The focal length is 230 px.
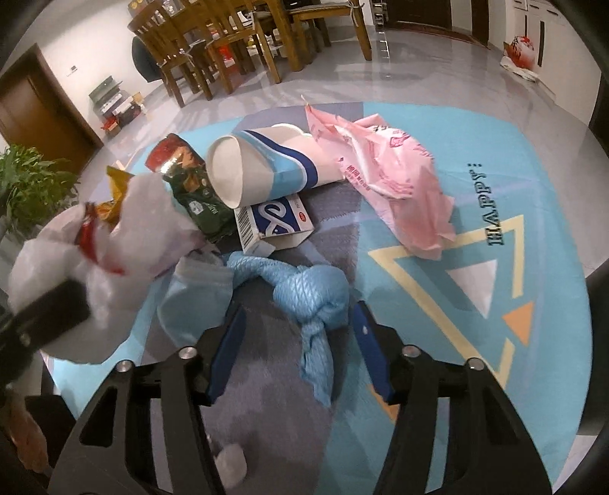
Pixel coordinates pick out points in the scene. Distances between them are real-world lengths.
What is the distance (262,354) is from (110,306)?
9.9 cm

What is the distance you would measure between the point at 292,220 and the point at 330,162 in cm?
5.3

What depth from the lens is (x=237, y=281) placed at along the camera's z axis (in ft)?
0.524

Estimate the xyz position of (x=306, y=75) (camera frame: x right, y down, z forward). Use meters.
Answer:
(0.026, -1.025, 1.117)

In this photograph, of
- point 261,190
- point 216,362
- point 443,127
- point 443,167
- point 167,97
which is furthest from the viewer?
point 167,97

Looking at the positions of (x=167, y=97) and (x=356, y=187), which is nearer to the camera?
(x=356, y=187)

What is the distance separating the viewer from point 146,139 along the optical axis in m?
1.336

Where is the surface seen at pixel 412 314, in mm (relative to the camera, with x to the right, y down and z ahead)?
(69, 42, 132)

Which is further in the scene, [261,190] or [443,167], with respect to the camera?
[443,167]

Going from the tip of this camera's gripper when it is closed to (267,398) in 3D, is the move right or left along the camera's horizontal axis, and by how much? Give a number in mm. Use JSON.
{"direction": "left", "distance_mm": 24}

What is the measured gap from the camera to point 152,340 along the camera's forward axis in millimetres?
164

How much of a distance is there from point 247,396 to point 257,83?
1615 mm

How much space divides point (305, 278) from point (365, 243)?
0.059 meters

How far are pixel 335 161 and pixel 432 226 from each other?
87 millimetres

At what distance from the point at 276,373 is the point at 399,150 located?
158 millimetres

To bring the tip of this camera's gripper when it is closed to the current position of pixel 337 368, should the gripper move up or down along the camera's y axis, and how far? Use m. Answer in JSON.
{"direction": "down", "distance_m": 0.036}

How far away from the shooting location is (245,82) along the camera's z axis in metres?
1.303

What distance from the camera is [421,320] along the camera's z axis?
129 mm

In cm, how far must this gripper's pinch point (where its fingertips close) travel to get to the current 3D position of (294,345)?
2.9

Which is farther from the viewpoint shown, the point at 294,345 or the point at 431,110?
the point at 431,110

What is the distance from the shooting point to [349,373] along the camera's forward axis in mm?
125

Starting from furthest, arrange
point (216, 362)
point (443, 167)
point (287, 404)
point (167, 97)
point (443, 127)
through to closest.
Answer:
1. point (167, 97)
2. point (443, 127)
3. point (443, 167)
4. point (287, 404)
5. point (216, 362)

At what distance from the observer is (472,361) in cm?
6.2

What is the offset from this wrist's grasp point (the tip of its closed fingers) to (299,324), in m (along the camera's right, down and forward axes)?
(-0.003, 0.010, 0.010)

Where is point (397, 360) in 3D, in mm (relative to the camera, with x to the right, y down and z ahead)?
(33, 39, 70)

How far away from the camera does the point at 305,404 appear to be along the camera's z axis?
12.1 centimetres

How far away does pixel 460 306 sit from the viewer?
0.125 meters
